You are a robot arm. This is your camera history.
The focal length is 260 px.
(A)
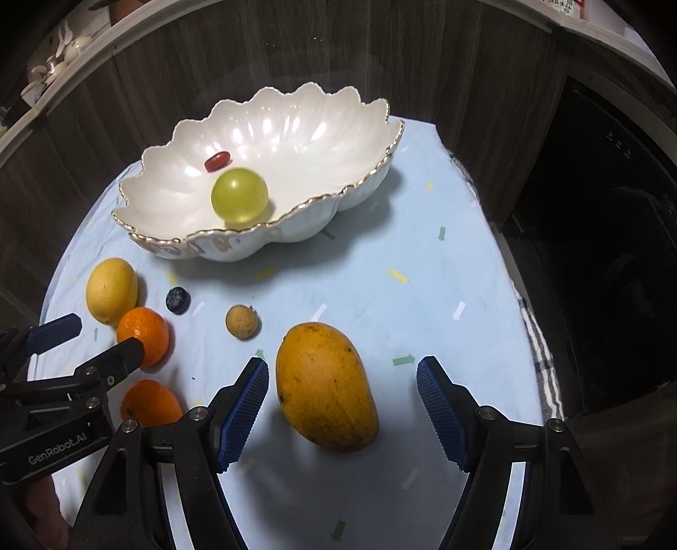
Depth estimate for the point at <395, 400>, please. 14.2cm
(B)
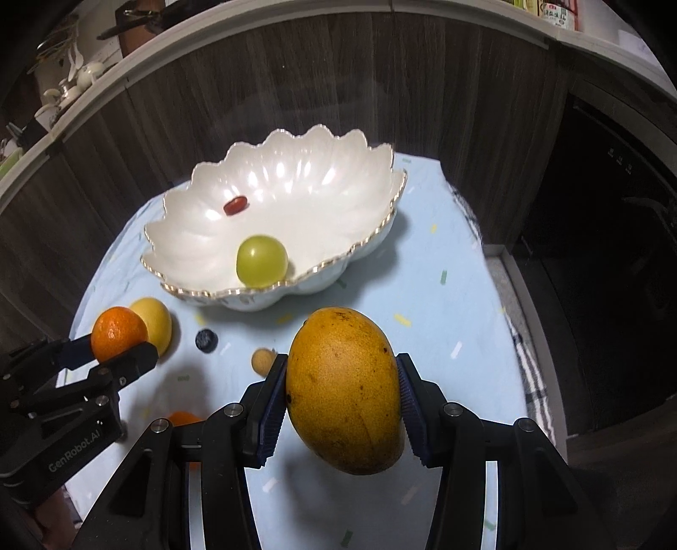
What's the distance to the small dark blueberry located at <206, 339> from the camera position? 20.5cm
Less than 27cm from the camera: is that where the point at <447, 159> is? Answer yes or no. no
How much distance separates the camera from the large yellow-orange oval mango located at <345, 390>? 8.9cm
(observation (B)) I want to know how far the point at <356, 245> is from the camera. 18.3cm
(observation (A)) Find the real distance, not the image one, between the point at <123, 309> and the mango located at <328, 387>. 18.0cm
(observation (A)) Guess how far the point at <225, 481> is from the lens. 11.7cm
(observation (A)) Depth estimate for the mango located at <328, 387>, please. 12.0cm
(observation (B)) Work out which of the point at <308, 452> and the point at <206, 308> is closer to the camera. the point at <308, 452>
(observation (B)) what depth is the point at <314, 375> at 9.3cm
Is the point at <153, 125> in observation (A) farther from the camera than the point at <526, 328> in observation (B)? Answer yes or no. no
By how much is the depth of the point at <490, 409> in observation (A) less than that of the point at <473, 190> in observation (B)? 52.1cm
